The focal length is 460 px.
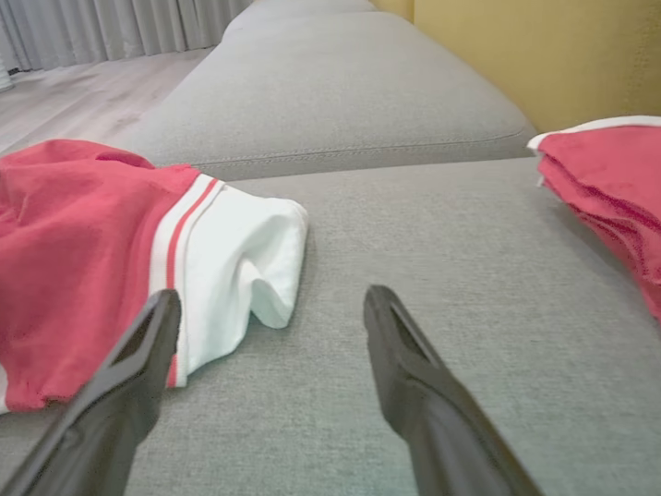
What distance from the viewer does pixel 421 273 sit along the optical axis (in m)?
0.25

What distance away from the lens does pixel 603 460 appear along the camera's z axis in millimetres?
162

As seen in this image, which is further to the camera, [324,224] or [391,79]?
[391,79]

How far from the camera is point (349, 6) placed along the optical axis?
1621mm

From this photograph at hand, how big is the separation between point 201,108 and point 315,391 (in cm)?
55.3

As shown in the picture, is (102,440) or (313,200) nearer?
(102,440)

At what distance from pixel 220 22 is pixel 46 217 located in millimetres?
3512

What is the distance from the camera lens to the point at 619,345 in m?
0.21

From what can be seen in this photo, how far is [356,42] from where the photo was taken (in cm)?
93.3

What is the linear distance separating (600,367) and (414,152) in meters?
0.39

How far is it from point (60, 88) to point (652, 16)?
3000 millimetres

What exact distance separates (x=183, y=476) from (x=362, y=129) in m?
0.47

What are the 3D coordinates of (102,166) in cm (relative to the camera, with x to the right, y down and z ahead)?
(-11.9, -4.3, 22.6)

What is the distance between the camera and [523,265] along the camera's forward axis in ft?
0.83

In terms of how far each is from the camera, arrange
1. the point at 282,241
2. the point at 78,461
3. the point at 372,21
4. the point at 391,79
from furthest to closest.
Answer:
the point at 372,21, the point at 391,79, the point at 282,241, the point at 78,461

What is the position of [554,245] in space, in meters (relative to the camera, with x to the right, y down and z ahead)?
(0.123, -0.001, 0.271)

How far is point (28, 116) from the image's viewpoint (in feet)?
6.92

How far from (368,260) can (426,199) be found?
0.304 feet

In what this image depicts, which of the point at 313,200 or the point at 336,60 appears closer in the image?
the point at 313,200

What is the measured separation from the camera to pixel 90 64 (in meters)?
3.20

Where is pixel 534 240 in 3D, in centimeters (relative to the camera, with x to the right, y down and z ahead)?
(11.5, -0.4, 27.6)

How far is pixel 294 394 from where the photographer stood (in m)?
0.18

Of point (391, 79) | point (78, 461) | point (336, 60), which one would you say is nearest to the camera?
point (78, 461)
